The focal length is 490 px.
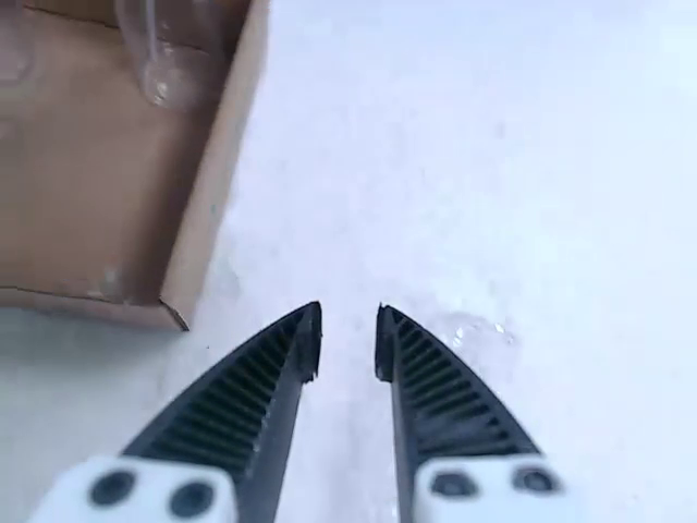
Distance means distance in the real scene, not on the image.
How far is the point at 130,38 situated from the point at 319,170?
11.9 cm

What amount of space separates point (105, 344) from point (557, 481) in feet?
0.652

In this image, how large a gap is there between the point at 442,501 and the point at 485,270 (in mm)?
202

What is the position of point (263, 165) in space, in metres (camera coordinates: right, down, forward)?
(-0.051, -0.052, 0.262)

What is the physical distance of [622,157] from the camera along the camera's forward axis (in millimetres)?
316

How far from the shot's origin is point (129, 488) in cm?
7.3

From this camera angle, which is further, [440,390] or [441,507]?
[440,390]

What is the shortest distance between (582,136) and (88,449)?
1.045ft

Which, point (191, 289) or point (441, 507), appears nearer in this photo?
point (441, 507)

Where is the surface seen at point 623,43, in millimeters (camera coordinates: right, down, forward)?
(192, -159, 357)

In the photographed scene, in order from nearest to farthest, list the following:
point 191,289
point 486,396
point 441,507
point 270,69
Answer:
point 441,507
point 486,396
point 191,289
point 270,69

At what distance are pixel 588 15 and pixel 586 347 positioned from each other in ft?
0.819

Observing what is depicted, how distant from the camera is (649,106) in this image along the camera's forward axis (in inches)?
13.35

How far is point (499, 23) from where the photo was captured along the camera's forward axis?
0.339 meters

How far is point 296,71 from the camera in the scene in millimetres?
292

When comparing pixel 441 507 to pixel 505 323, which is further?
pixel 505 323

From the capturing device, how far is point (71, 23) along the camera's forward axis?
0.886 feet

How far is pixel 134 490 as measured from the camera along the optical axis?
71 mm

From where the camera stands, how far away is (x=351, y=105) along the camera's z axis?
29.1cm

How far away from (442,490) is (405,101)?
262mm

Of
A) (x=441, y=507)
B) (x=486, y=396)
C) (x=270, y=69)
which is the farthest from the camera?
(x=270, y=69)

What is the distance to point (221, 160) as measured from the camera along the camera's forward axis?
8.66 inches

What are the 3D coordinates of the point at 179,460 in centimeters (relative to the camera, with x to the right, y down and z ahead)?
(-3.0, 3.3, 8.3)
